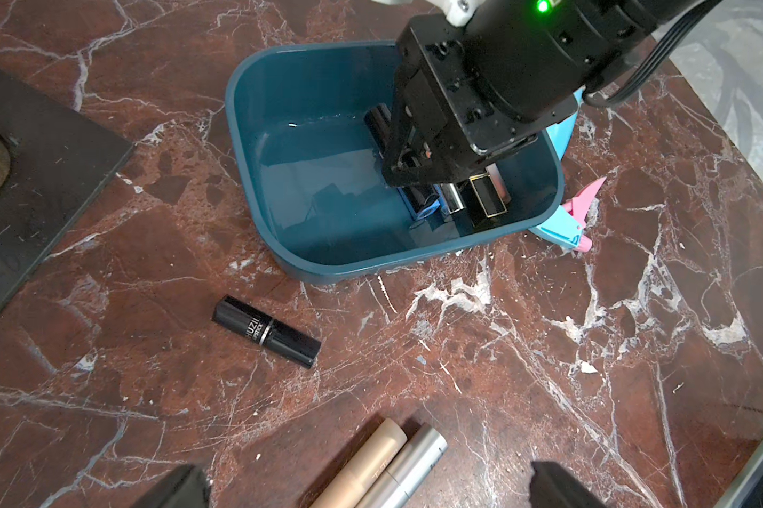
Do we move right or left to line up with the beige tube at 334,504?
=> left
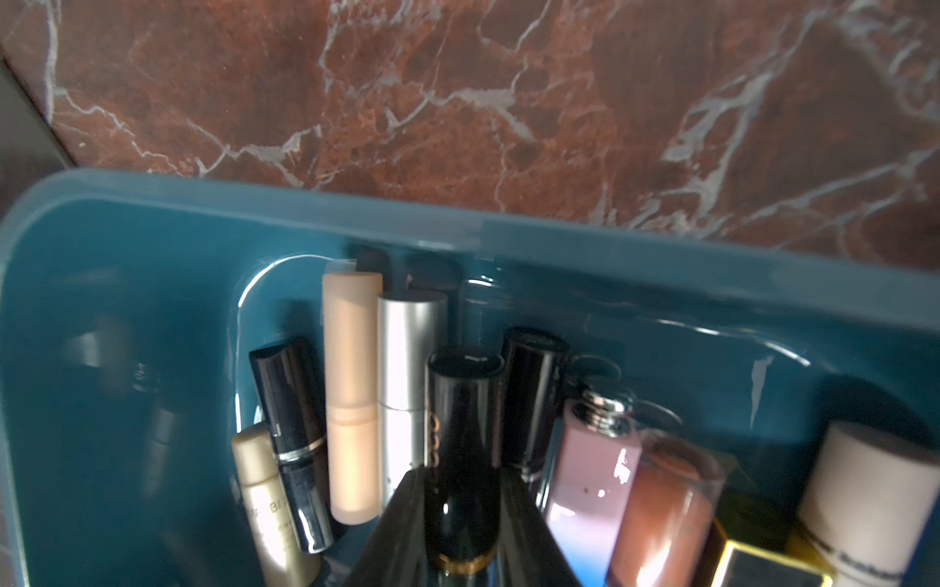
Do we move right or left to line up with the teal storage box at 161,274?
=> left
